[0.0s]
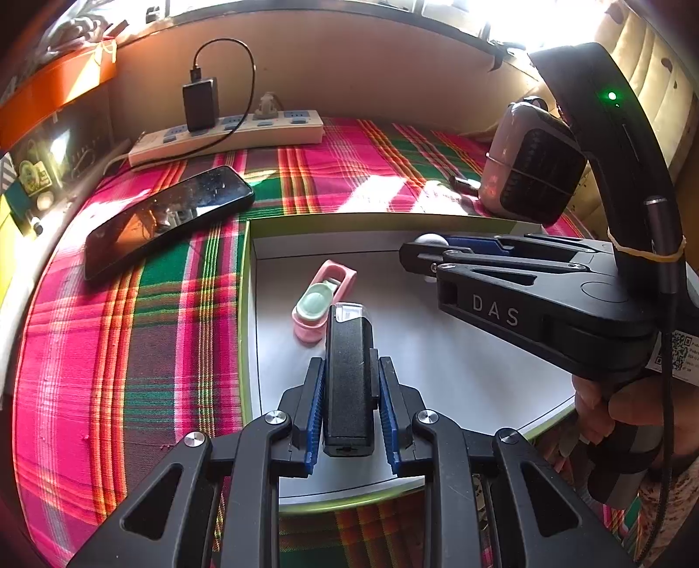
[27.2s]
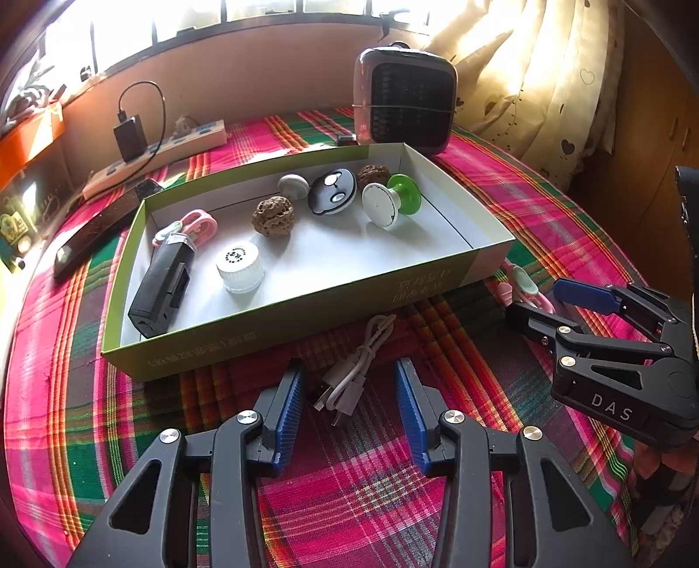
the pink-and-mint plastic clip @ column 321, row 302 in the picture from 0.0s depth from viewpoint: 13.1 centimeters
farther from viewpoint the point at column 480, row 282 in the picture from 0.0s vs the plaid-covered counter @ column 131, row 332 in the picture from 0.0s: The plaid-covered counter @ column 131, row 332 in the picture from 0.0s
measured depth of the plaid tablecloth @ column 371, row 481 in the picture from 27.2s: 9.7 centimeters
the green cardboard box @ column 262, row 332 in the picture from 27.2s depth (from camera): 11.8 centimeters
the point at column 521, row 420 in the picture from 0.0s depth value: 12.9 centimeters
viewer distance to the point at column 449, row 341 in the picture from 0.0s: 15.5 centimeters
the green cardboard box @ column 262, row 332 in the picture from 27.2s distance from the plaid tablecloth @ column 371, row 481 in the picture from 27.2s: 8.3 centimeters
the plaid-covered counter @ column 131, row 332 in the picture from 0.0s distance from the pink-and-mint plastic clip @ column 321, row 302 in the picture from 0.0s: 12.5 centimeters
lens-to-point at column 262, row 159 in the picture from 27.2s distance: 27.1 centimeters
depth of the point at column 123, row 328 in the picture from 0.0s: 12.7 centimeters
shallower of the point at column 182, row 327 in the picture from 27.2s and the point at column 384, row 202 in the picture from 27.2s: The point at column 182, row 327 in the picture from 27.2s
